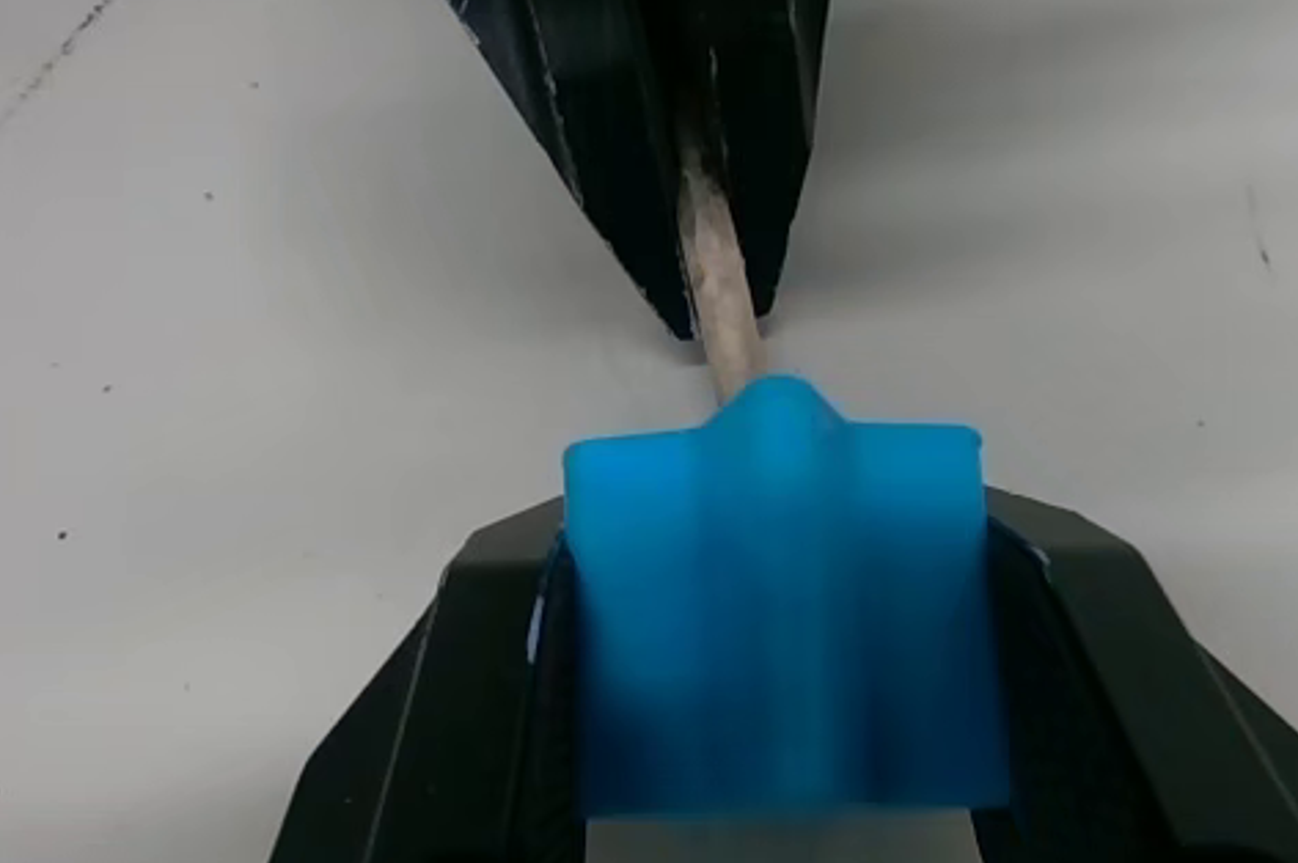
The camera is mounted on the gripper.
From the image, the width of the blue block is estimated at 2.9 centimeters.
